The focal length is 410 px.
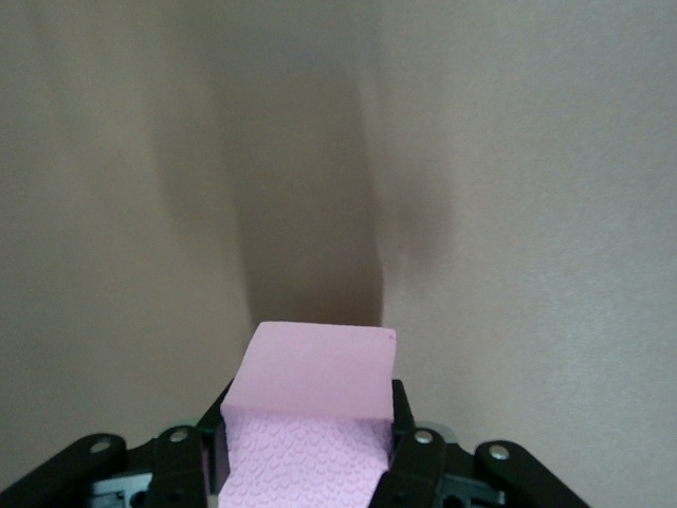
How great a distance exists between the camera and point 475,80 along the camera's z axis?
0.563 ft

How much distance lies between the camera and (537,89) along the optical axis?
166 mm

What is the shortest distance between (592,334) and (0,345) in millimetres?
390

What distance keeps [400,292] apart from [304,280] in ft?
0.169

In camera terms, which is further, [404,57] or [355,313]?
[355,313]

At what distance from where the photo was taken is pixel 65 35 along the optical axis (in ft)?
0.727

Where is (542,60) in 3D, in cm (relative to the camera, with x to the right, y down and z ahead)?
(8.0, -7.9, 16.3)

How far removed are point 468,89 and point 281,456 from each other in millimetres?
159

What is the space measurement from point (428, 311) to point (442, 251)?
3.2 cm

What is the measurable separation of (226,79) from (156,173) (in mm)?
67

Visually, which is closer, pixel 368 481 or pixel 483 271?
pixel 368 481

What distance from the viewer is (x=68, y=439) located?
311mm

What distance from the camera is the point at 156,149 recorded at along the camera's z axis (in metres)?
0.224

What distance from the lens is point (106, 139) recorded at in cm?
23.2

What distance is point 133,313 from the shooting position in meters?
0.260

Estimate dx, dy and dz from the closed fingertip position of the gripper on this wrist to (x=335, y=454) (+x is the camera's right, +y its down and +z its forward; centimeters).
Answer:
(0.8, -0.1, -3.7)

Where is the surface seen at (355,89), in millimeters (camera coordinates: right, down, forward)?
(6, -77, 186)

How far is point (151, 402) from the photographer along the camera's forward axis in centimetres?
27.6

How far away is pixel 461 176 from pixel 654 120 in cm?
7.4

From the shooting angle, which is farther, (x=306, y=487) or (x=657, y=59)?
(x=657, y=59)

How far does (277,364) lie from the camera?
14.7 cm

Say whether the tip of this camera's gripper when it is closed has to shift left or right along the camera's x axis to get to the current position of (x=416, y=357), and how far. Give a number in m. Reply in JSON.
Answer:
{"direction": "right", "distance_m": 0.049}

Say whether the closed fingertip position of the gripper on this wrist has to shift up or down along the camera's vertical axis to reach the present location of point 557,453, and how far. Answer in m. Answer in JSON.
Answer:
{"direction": "down", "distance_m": 0.036}

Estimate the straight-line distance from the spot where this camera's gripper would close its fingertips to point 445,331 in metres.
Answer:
0.078

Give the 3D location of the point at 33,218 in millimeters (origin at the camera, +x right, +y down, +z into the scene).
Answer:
(-200, -26, 263)

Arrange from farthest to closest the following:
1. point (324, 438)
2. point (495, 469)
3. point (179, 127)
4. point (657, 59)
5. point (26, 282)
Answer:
point (26, 282) > point (179, 127) > point (657, 59) > point (324, 438) > point (495, 469)

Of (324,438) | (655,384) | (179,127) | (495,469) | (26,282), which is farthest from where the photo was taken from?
(26,282)
